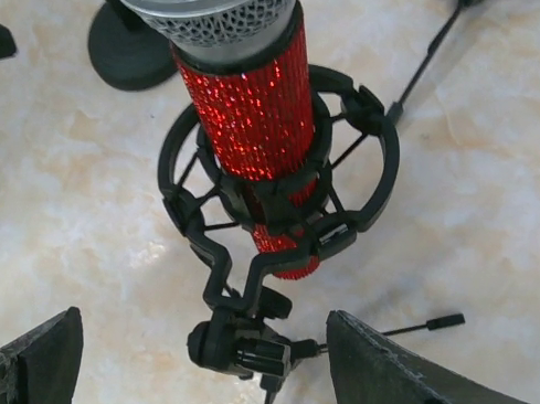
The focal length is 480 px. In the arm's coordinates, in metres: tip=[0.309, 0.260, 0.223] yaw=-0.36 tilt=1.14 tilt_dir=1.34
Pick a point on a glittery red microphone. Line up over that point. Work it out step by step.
Glittery red microphone: at (231, 25)
Spot straight below the gripper: (219, 326)
Gap right in the image ≈ 0.021 m
Gap up in the image ≈ 0.063 m
Image right, in the arm's axes = (cos(yaw), sin(yaw)) = (cos(-0.36), sin(-0.36)) = (0.936, -0.352)
Image up, in the arm's axes = (-sin(yaw), cos(yaw)) = (0.352, 0.936)
Move = gap right * image right + gap up * image up = 0.021 * (0.936, -0.352) + 0.063 * (0.352, 0.936) = (0.042, 0.052) m
Target = tip + move = (0.309, 0.260) + (0.042, 0.052) = (0.351, 0.312) m
Distance to move = sqrt(0.042^2 + 0.052^2) = 0.067 m
Already lined up (within 0.02 m)? 0.067 >= 0.02, so no
